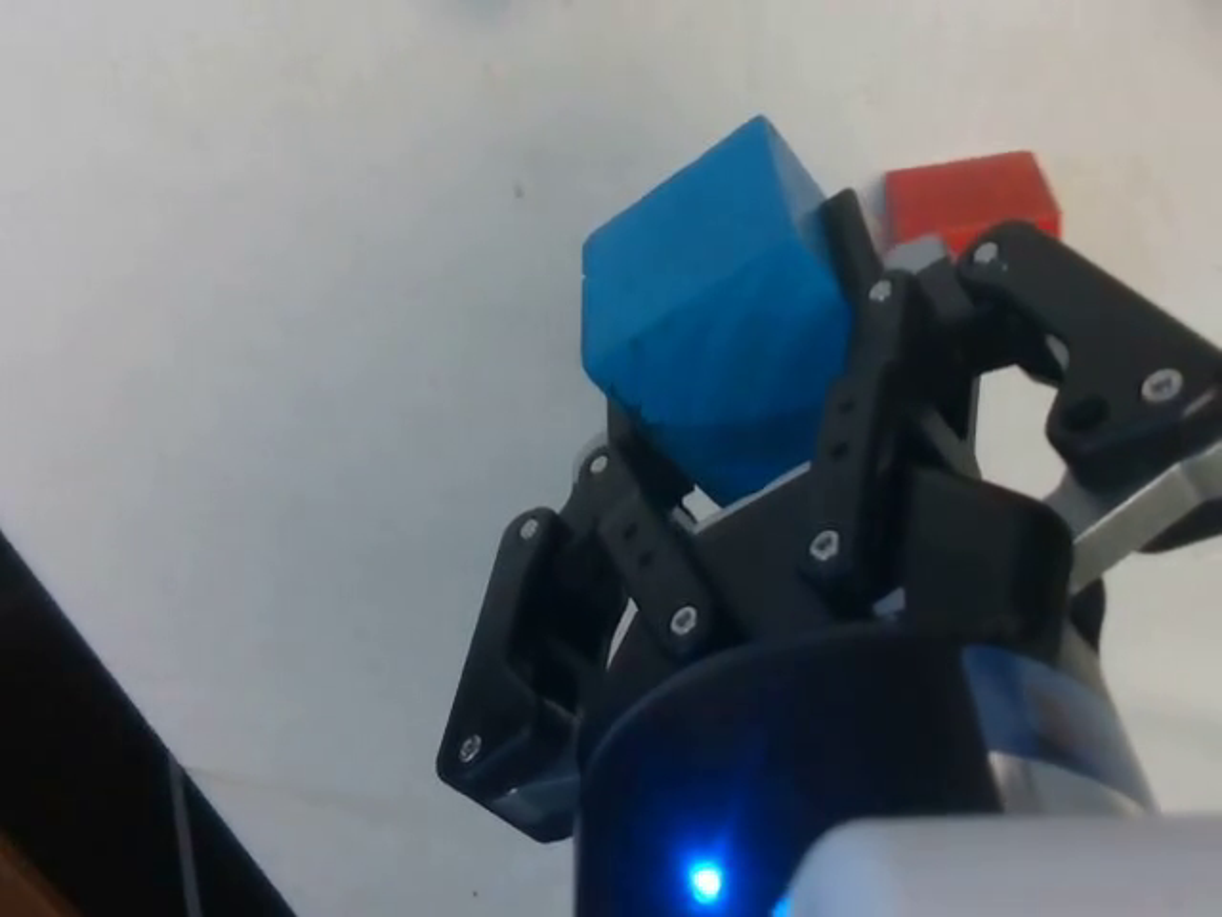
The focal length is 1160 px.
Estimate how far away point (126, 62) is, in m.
0.41
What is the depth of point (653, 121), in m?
0.40
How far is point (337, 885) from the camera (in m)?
0.71
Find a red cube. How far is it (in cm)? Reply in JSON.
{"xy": [969, 199], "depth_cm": 38.3}
